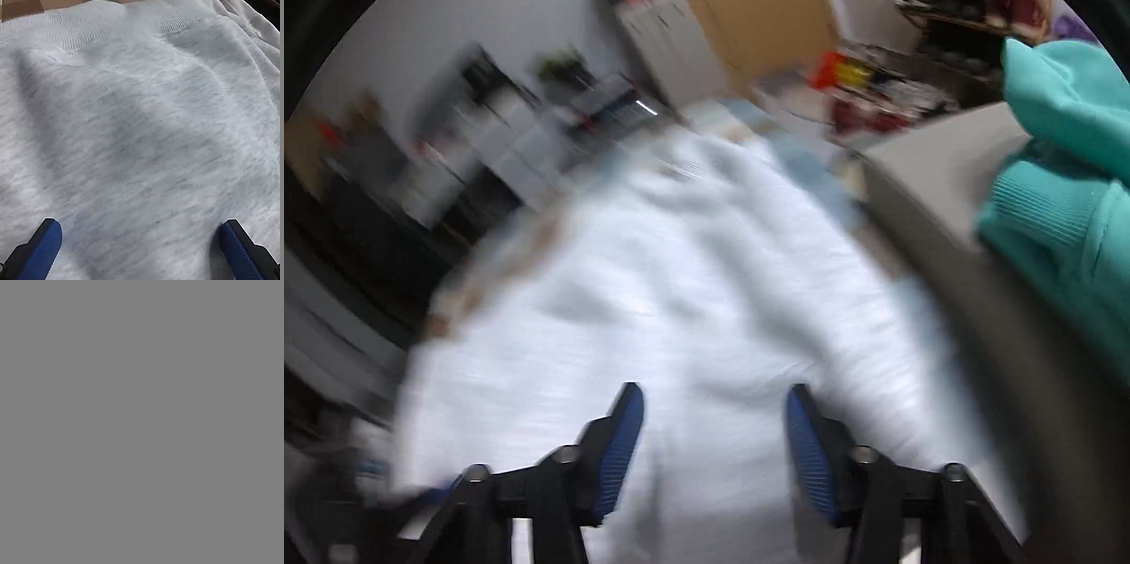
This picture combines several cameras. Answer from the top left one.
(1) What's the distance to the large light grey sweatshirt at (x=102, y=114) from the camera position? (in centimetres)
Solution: 13.3 centimetres
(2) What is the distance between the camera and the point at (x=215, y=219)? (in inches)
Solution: 4.7 inches
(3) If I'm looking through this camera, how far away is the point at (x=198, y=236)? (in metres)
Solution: 0.113 metres
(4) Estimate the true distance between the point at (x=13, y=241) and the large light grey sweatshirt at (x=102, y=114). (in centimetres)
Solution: 8.8 centimetres
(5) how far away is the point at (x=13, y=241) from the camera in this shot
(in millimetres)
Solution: 100 millimetres
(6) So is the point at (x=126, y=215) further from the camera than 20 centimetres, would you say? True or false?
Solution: false
